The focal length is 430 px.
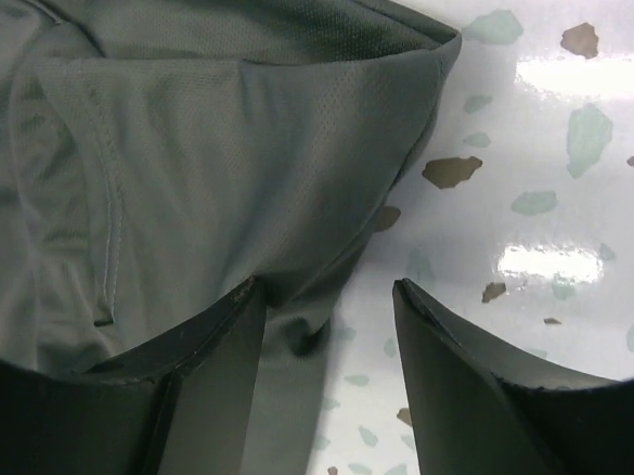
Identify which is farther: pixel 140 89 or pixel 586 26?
pixel 140 89

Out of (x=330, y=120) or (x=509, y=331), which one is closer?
(x=330, y=120)

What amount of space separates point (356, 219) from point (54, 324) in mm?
169

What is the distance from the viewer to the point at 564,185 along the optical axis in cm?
13.4

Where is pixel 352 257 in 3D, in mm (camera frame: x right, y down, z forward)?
(13, 7, 156)

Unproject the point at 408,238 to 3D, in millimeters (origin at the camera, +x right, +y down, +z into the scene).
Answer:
(33, 0, 156)

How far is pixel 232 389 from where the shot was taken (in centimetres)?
10.3

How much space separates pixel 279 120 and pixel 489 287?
95mm

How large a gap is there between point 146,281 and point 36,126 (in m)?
0.077

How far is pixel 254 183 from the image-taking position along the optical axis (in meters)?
0.146

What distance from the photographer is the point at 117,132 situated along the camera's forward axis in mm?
162

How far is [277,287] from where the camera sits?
146 millimetres

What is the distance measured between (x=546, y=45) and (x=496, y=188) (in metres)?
0.045

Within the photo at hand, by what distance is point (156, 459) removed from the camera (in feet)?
0.208

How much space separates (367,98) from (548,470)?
0.087 m

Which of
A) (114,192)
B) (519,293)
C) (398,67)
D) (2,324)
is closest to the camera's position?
(398,67)

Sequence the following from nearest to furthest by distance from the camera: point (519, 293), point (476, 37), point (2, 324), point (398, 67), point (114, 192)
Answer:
point (398, 67), point (476, 37), point (519, 293), point (114, 192), point (2, 324)

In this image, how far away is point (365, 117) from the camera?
0.111 metres

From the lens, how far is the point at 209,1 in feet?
0.463

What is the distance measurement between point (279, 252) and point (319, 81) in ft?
0.172

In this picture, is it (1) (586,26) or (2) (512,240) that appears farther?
(2) (512,240)

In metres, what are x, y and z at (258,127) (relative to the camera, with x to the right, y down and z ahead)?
(-0.019, -0.036, 0.140)

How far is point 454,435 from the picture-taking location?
3.04 inches
